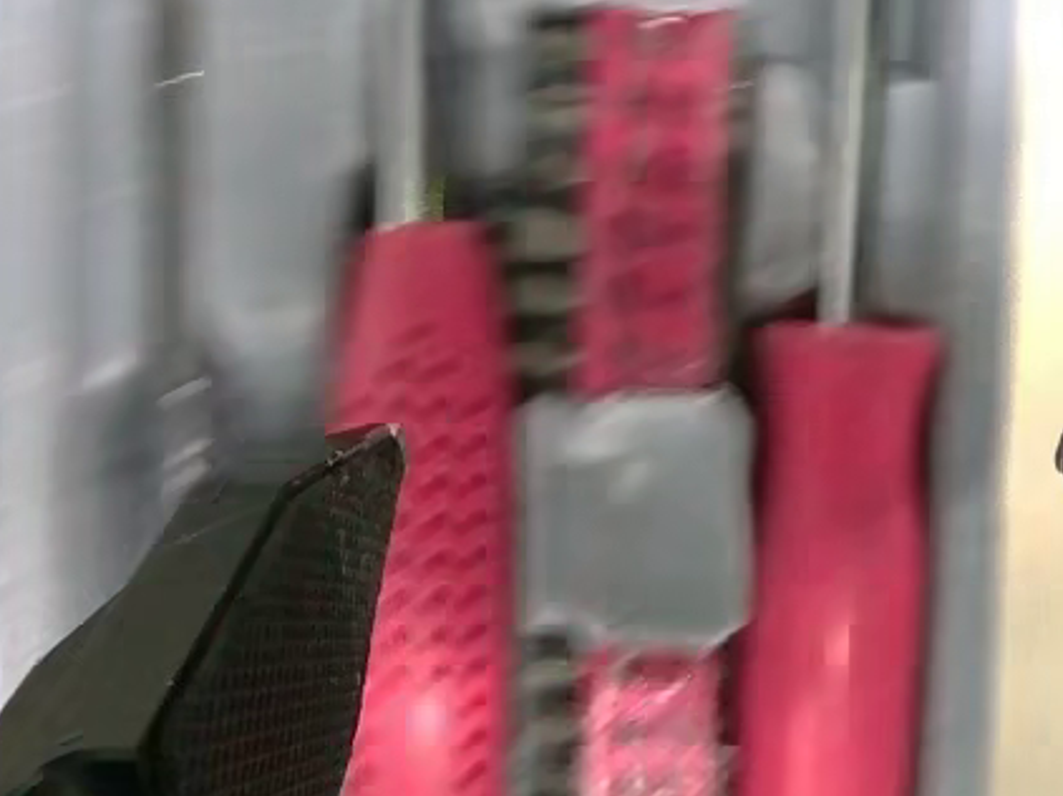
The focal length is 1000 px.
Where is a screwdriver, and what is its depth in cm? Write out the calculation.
Pixel: (829, 671)
Edge pixels: (760, 379), (933, 389)
Size in pixels = √((933 − 760)² + (389 − 379)²) = 173 px
Real size ≈ 2.3 cm
Distance from the camera = focal length × real size ÷ size in pixels = 1000 × 2.3 ÷ 173 = 13.3 cm
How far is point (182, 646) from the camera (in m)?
0.060
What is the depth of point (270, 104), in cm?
12.2
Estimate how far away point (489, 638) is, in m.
0.124
